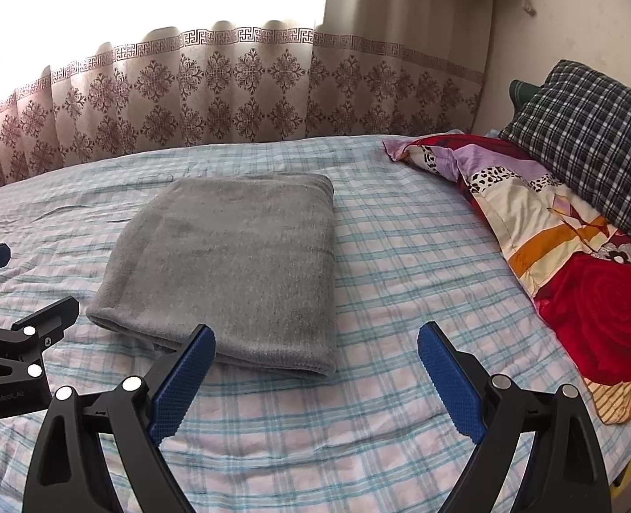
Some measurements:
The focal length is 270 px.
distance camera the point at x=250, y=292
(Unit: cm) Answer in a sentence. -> The camera is separated from the point at x=250, y=292 by 22.8 cm.
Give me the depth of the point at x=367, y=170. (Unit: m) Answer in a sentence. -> The depth of the point at x=367, y=170 is 0.508 m.
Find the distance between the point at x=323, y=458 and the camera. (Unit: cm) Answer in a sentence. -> In this image, the depth of the point at x=323, y=458 is roughly 15.9 cm.
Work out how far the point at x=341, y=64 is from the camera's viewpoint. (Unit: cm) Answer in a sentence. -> The point at x=341, y=64 lies at roughly 70.8 cm from the camera.
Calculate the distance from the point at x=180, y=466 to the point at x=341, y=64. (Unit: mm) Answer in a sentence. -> The direct distance between the point at x=180, y=466 and the point at x=341, y=64 works out to 961 mm.
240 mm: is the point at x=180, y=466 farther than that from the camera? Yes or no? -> no
